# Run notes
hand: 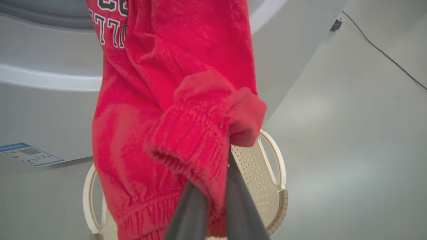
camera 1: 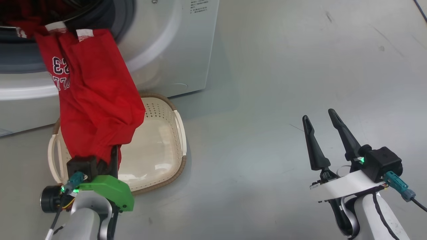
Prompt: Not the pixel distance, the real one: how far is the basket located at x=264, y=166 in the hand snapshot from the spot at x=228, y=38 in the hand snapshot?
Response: About 22.0 centimeters.

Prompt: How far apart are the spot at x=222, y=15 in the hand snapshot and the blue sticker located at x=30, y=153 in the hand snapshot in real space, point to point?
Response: About 40.8 centimeters.

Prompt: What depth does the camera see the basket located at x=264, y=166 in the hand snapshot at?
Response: About 27.6 centimeters.

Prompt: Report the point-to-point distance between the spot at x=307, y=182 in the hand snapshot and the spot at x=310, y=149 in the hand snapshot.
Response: About 8.8 centimeters.

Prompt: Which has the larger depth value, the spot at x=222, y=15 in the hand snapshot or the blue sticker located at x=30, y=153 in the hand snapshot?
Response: The blue sticker located at x=30, y=153 in the hand snapshot.

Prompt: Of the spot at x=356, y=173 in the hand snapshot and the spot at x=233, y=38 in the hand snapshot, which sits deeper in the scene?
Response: The spot at x=356, y=173 in the hand snapshot.

